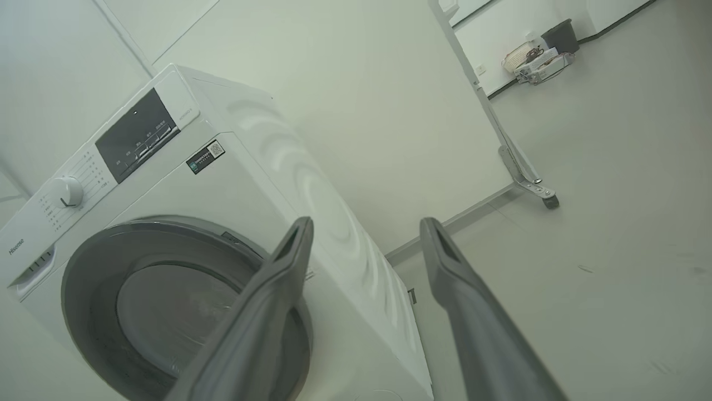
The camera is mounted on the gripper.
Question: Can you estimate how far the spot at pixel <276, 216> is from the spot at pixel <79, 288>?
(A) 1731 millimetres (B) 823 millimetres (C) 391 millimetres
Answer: (C) 391 millimetres

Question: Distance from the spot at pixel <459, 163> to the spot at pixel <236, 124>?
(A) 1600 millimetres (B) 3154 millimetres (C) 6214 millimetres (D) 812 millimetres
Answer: (D) 812 millimetres

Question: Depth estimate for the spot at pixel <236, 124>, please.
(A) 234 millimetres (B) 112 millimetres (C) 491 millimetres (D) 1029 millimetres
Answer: (C) 491 millimetres

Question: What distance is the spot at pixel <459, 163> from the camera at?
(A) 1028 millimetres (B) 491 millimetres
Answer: (A) 1028 millimetres

